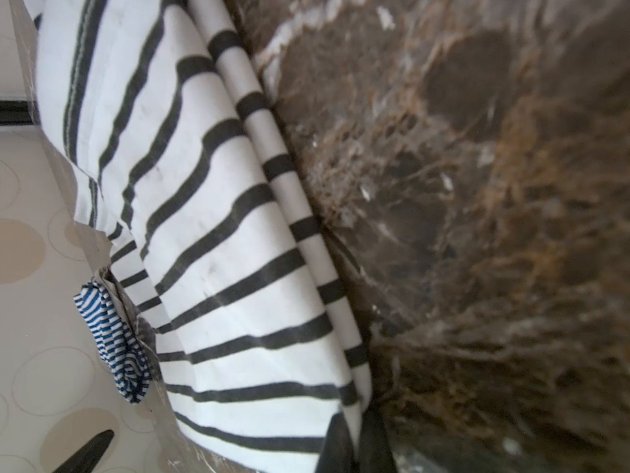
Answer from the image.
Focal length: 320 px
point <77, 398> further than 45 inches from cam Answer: No
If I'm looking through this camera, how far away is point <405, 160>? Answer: Point <405, 160> sits about 2.6 inches away.
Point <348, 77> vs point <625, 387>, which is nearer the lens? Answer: Should be point <625, 387>.
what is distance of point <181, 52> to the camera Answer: That's 3.7 inches.
